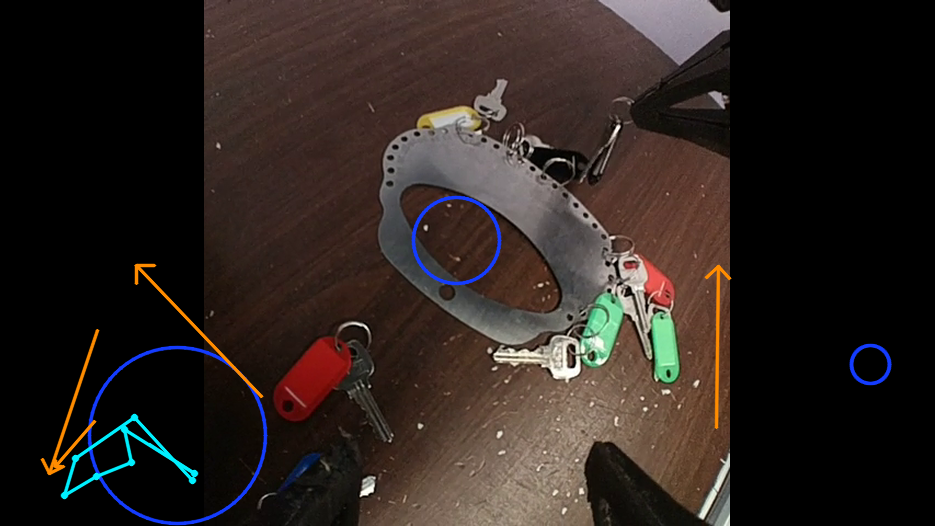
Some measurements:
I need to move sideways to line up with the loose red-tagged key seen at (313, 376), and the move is 3.1 inches to the left.
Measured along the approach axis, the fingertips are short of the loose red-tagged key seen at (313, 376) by 2.5 inches.
